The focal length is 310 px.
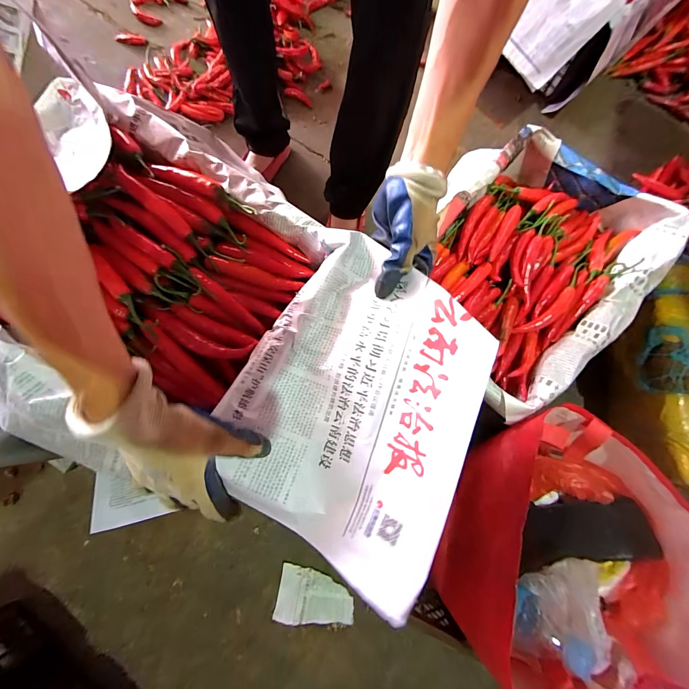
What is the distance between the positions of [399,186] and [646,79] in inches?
45.14

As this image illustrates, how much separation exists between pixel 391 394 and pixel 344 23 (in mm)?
1138

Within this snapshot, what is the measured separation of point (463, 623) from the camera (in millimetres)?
391

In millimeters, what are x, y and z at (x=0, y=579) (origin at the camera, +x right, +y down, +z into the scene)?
(-597, 408, 535)

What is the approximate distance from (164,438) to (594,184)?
2.501 feet

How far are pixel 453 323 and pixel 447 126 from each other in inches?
7.35

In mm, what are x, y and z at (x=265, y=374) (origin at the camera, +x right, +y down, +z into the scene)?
(-82, 31, 322)

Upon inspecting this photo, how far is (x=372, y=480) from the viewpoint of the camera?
11.28 inches

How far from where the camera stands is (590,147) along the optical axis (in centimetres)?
84.7

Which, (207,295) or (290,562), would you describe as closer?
(207,295)

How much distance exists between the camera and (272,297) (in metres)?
0.398

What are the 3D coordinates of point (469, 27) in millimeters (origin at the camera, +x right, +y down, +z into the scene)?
(102, -260, 253)

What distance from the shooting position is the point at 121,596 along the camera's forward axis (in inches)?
21.07

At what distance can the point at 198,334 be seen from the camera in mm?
359

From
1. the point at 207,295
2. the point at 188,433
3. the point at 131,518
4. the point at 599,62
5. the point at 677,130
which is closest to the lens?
the point at 188,433

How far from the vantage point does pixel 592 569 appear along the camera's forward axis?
39.9cm

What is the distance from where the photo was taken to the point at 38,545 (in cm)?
55.5

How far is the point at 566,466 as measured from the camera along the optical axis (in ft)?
1.514

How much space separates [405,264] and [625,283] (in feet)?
1.398

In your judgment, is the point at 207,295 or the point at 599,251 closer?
the point at 207,295

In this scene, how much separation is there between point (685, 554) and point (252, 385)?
0.573m

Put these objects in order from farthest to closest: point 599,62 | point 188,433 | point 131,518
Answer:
point 599,62, point 131,518, point 188,433

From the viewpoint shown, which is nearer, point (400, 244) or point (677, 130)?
point (400, 244)
